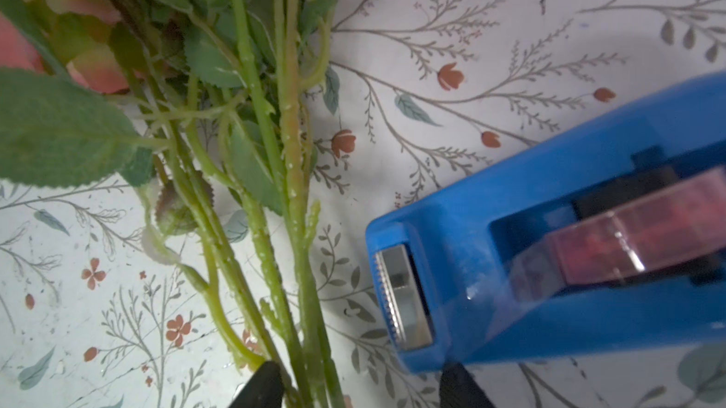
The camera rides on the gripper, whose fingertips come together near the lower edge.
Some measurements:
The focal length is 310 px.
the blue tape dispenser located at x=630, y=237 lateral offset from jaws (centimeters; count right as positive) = 5.7
